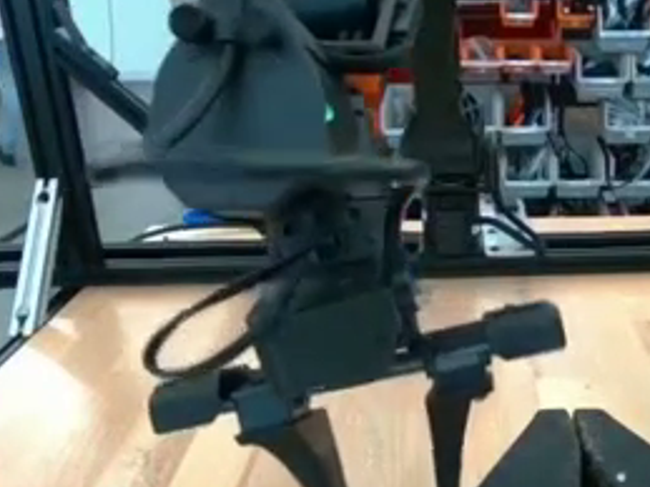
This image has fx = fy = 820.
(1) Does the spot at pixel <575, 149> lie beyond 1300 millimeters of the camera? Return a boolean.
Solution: true
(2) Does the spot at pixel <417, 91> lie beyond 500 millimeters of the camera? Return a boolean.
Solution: true
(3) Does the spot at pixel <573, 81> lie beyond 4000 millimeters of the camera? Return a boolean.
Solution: false
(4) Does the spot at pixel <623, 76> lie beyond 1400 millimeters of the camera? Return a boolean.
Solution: true
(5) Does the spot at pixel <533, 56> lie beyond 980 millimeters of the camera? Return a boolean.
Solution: true
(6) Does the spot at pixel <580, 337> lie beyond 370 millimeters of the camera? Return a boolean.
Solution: true
